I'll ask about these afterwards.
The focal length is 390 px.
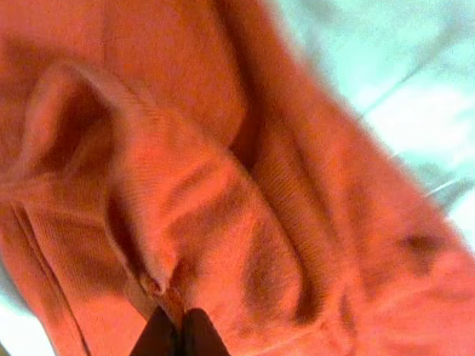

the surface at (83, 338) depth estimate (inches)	5
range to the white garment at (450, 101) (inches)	6
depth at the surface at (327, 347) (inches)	5
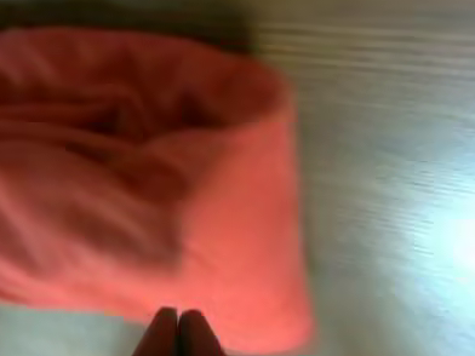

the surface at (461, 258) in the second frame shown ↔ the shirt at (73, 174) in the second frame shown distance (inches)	6
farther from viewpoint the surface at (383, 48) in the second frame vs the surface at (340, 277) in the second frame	surface at (340, 277) in the second frame
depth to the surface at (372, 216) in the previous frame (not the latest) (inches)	5
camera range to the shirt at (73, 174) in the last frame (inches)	5
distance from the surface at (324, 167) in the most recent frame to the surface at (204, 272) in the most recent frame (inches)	2
